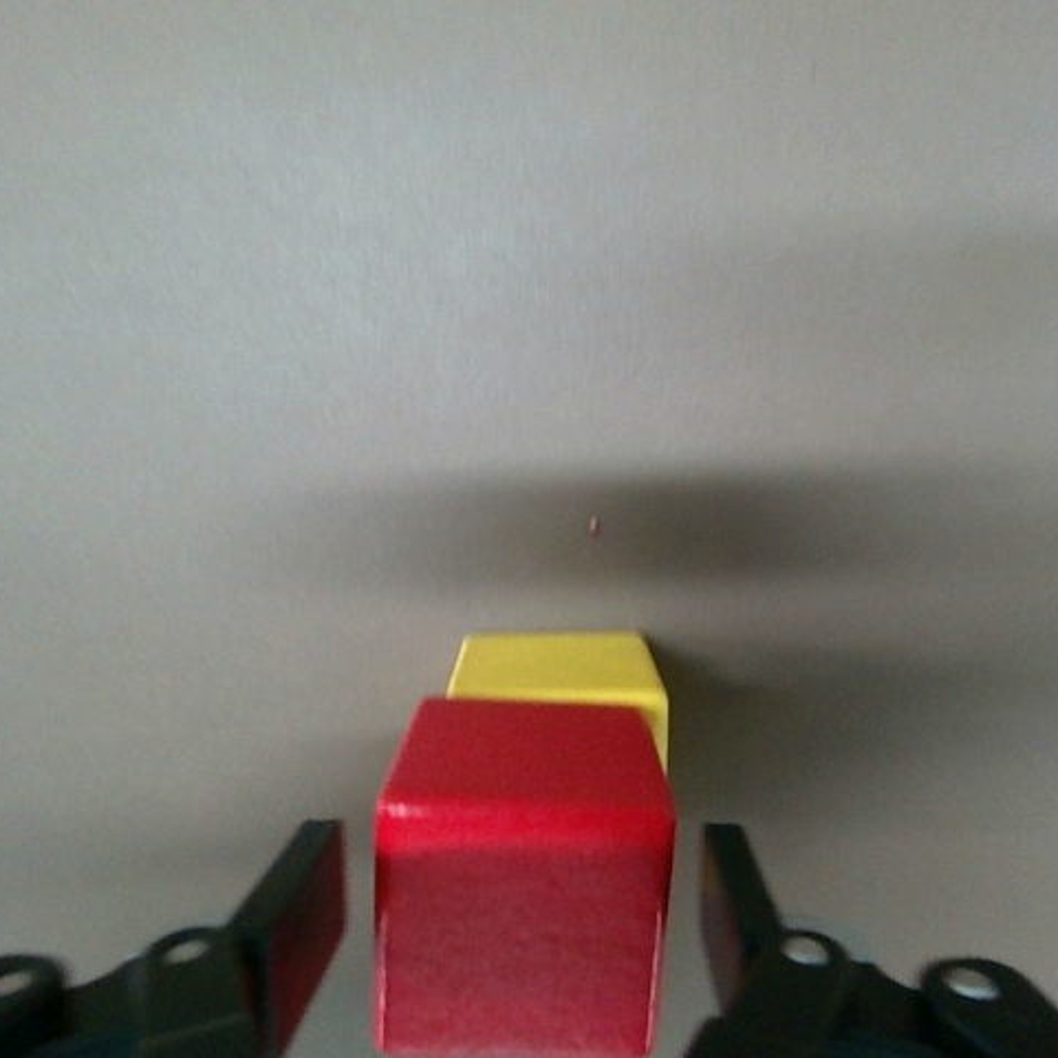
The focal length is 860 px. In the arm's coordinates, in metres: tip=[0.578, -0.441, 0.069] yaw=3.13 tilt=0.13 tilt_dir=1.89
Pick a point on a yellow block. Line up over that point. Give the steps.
Yellow block: at (521, 666)
Spot straight below the gripper: (521, 861)
Offset right in the picture ~ 0.000 m
Offset up in the picture ~ 0.020 m
Picture right, in the arm's axes = (cos(yaw), sin(yaw)) = (cos(3.13), sin(3.13)) = (-1.000, 0.012)
Picture up, in the arm's axes = (-sin(yaw), cos(yaw)) = (-0.012, -1.000)
Move = offset right * picture right + offset up * picture up = 0.000 * (-1.000, 0.012) + 0.020 * (-0.012, -1.000) = (0.000, -0.020) m
New position = tip + move = (0.578, -0.441) + (0.000, -0.020) = (0.578, -0.461) m
Distance to move = sqrt(0.000**2 + (-0.020)**2) = 0.02000 m
Lined up before moving (within 0.02 m)? 0.02000 >= 0.02, so no
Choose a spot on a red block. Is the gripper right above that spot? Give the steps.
Red block: at (527, 816)
Spot straight below the gripper: (521, 861)
Offset right in the picture ~ 0.002 m
Offset up in the picture ~ 0.022 m
Picture right, in the arm's axes = (cos(yaw), sin(yaw)) = (cos(3.13), sin(3.13)) = (-1.000, 0.012)
Picture up, in the arm's axes = (-sin(yaw), cos(yaw)) = (-0.012, -1.000)
Move = offset right * picture right + offset up * picture up = 0.002 * (-1.000, 0.012) + 0.022 * (-0.012, -1.000) = (-0.002, -0.022) m
New position = tip + move = (0.578, -0.441) + (-0.002, -0.022) = (0.576, -0.463) m
Distance to move = sqrt((-0.002)**2 + (-0.022)**2) = 0.022 m
Lined up (within 0.02 m)? 0.022 >= 0.02, so no
